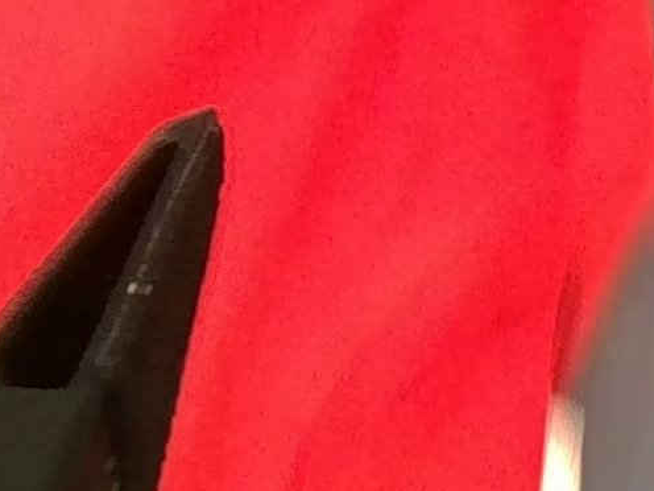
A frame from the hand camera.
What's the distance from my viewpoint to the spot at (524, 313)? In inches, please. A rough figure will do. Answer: Around 9 in.
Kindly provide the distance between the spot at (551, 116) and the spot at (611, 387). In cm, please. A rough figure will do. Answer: Just about 7 cm.
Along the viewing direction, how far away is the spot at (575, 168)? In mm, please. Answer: Estimated at 217 mm.
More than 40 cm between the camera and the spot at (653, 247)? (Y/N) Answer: N.
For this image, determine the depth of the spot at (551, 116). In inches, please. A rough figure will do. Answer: About 9 in from the camera.
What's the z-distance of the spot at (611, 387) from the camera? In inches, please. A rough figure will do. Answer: The spot at (611, 387) sits about 8 in away.
